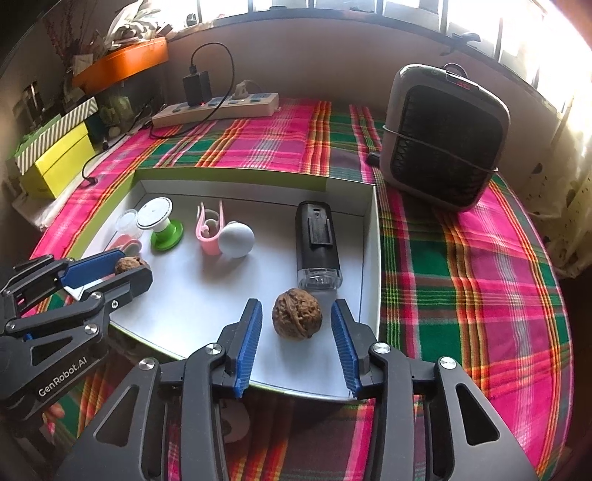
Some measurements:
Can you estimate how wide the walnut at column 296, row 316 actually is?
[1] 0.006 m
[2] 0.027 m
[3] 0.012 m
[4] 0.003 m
2
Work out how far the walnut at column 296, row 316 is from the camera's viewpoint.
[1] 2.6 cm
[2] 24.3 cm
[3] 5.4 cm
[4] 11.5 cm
4
